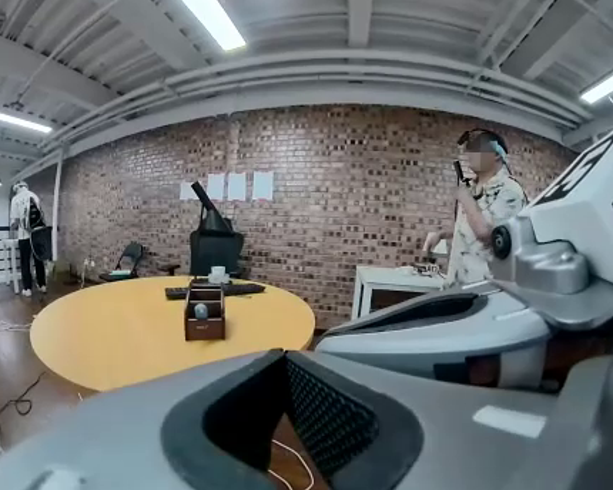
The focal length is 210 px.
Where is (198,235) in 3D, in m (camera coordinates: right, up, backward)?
(-0.991, 0.088, -1.835)

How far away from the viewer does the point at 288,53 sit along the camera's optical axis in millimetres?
1557

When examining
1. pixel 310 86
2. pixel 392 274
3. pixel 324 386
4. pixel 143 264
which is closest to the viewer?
pixel 324 386

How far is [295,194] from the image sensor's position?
83.94 inches

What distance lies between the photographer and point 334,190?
2088 mm

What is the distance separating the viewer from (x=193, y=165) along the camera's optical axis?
2.26m

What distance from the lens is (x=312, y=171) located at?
2.10m

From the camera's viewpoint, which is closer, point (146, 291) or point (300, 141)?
point (146, 291)

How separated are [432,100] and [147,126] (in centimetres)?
361.8

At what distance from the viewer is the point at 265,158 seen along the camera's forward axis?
7.070 ft

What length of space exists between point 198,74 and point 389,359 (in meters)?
2.65

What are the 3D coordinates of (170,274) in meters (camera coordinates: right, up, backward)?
(-1.112, -0.242, -1.549)

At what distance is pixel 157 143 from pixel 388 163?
2855 mm

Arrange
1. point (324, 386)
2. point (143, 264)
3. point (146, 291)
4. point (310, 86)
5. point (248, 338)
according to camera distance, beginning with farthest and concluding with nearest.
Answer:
1. point (143, 264)
2. point (310, 86)
3. point (146, 291)
4. point (248, 338)
5. point (324, 386)

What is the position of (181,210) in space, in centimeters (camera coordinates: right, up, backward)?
(-148.7, 42.8, -230.6)

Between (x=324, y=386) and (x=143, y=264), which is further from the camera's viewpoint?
(x=143, y=264)

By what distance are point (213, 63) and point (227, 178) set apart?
147.8cm

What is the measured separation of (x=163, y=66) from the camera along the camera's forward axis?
1.83 metres

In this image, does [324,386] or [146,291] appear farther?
[146,291]

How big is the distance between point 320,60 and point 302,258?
6.559 ft

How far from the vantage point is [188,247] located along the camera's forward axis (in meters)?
2.31

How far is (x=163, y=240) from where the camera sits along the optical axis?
2357mm

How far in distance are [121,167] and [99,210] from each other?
0.84 m
